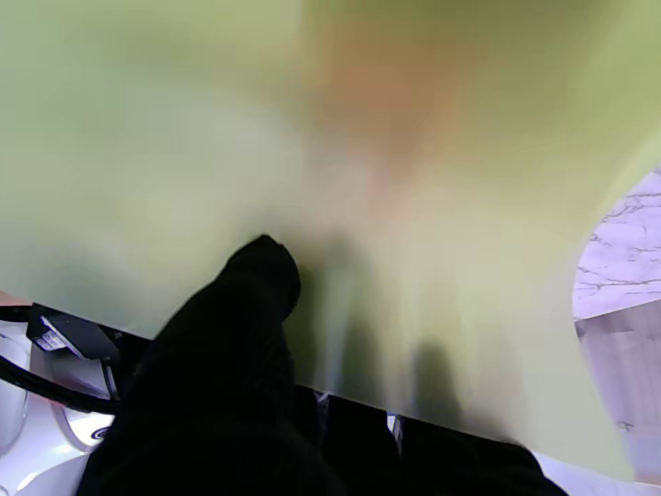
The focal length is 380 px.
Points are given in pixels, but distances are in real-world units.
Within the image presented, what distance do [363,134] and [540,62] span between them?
0.075 m

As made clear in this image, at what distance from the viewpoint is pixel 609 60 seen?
0.143 metres

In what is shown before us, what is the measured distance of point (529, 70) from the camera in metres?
0.146

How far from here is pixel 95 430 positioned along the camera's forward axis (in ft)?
0.642

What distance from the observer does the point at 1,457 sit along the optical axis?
0.592ft

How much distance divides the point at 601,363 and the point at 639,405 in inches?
2.45

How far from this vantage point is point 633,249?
291 mm

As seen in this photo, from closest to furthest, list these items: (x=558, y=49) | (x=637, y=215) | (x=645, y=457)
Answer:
(x=558, y=49)
(x=637, y=215)
(x=645, y=457)

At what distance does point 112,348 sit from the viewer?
7.32 inches

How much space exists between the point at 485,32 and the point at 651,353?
49.0cm

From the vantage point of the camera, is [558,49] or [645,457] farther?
[645,457]

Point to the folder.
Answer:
(368,173)

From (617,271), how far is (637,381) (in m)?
0.213

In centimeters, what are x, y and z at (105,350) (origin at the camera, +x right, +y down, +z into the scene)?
(-10.7, 4.9, 18.5)

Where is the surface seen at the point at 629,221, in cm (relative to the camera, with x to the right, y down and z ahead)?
(21.9, -2.0, 25.9)

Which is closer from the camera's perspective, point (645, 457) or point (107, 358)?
point (107, 358)

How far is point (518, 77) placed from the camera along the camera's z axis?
0.485ft

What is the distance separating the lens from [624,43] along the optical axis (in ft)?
0.461
